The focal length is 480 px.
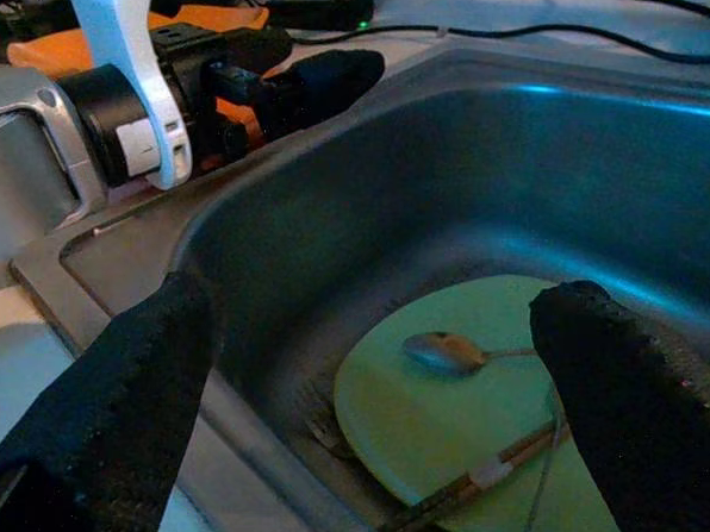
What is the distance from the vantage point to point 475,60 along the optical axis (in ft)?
1.428

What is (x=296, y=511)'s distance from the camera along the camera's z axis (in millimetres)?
141

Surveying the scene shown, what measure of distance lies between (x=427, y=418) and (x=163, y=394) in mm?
284

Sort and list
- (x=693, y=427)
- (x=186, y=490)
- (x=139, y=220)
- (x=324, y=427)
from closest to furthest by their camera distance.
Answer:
(x=693, y=427)
(x=186, y=490)
(x=139, y=220)
(x=324, y=427)

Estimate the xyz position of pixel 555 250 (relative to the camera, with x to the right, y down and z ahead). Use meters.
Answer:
(0.182, -0.014, 0.436)

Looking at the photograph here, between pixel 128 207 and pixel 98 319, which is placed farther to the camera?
pixel 128 207

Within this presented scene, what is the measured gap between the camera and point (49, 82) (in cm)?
17.1

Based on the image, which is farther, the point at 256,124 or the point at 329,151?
the point at 329,151

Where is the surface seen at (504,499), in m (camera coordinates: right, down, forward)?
(0.089, 0.139, 0.289)

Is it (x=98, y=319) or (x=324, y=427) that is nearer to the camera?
(x=98, y=319)

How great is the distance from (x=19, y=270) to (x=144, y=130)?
0.394ft

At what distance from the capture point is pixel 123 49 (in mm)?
180

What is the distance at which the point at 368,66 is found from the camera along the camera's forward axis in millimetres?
243

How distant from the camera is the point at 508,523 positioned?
27.8 cm

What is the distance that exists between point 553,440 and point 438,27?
40.4 cm

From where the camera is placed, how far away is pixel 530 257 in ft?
1.459

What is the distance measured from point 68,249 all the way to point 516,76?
358 millimetres

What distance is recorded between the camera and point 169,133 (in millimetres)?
194

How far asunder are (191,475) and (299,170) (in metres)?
0.231

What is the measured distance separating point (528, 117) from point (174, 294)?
1.253 ft

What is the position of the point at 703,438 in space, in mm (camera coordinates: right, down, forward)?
(44, 22, 62)

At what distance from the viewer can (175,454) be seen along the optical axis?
0.078m

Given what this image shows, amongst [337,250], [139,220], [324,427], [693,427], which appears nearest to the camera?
[693,427]
